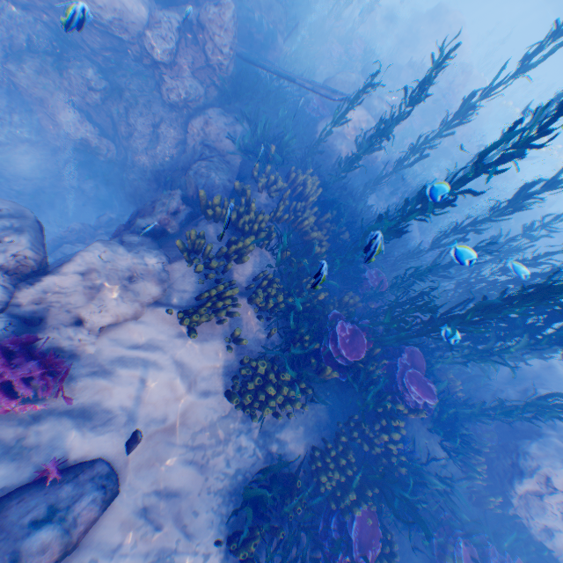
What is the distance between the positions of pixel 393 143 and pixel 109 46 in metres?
15.6

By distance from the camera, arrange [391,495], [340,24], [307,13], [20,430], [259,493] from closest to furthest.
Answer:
1. [20,430]
2. [259,493]
3. [391,495]
4. [307,13]
5. [340,24]

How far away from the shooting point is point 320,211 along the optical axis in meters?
9.75

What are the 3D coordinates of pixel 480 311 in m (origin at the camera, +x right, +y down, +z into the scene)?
(4.11, 0.63, 5.81)

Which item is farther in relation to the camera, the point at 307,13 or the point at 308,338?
the point at 307,13

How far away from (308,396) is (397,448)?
2662 mm

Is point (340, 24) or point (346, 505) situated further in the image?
point (340, 24)

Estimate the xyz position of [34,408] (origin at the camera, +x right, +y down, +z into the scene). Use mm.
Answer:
(-3972, 2046, 4531)

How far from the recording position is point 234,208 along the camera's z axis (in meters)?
7.70

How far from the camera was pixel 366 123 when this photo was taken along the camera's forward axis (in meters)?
12.8

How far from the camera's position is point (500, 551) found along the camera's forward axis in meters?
7.61

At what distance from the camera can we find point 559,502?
26.2 feet

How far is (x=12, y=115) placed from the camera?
409 inches

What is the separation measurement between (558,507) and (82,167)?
21.9 meters

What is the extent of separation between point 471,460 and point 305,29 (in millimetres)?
23621

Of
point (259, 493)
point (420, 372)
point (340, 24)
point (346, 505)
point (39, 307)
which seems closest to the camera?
point (39, 307)

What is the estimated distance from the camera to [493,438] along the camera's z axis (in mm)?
9273

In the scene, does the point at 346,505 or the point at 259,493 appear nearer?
the point at 259,493

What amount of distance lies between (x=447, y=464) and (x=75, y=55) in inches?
733

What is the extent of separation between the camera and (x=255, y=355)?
684 cm

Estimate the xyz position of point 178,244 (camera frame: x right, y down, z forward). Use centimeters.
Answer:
(-234, -85, 638)

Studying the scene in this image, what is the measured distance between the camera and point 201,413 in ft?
19.6

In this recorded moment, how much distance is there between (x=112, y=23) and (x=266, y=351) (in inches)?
435
